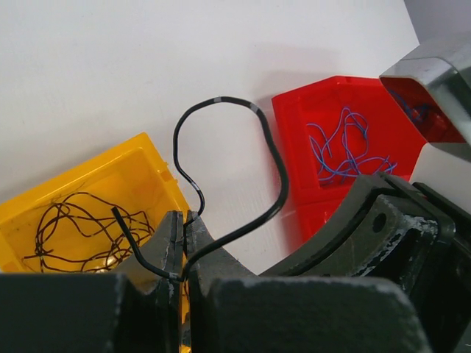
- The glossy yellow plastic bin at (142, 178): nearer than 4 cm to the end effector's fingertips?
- No
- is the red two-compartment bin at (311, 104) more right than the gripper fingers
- Yes
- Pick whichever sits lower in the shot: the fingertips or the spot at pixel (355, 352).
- The spot at pixel (355, 352)
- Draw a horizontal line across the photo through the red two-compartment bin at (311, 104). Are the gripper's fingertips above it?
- No
